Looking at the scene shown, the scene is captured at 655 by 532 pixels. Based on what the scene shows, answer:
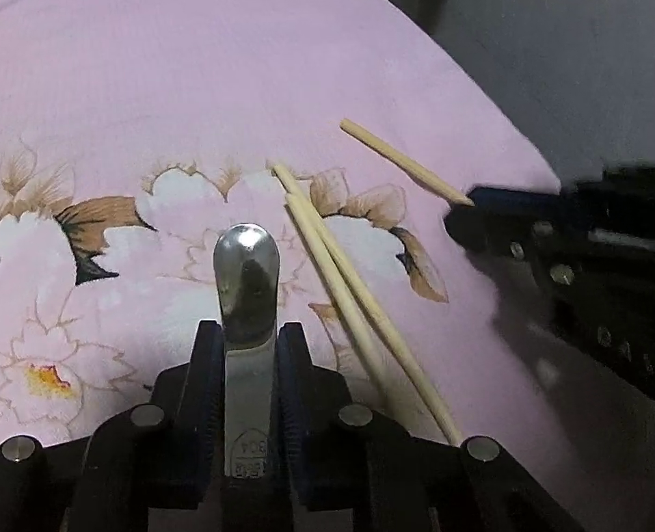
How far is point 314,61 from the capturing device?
20.9 centimetres

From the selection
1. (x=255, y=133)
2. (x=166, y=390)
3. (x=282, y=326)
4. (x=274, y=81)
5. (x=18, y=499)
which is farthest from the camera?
(x=274, y=81)

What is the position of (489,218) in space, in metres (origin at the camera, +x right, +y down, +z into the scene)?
(0.062, -0.017, 0.152)

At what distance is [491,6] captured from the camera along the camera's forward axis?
24.61 inches

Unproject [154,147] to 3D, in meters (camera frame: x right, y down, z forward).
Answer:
(-0.068, -0.047, 0.152)

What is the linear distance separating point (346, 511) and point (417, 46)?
265 millimetres

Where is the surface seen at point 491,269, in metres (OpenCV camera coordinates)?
(0.068, 0.002, 0.165)

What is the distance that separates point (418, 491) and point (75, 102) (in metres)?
0.191

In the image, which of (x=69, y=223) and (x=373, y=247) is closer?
(x=69, y=223)

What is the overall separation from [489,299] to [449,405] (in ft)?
0.157

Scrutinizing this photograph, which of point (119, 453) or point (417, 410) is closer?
point (119, 453)

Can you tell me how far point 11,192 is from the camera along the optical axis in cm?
12.3

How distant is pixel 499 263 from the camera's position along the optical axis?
16.8 cm

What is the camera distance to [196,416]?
0.255ft

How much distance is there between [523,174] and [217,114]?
0.160 m

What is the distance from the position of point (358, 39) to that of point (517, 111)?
1.866 ft

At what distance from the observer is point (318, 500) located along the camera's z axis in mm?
69

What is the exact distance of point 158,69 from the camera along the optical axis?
17.7cm

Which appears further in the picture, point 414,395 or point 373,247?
point 373,247

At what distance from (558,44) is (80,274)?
72.8 centimetres

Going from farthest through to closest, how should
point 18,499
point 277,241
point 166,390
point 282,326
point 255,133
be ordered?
point 255,133 → point 277,241 → point 282,326 → point 166,390 → point 18,499

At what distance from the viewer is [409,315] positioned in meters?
0.143

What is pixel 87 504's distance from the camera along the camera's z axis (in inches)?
1.99
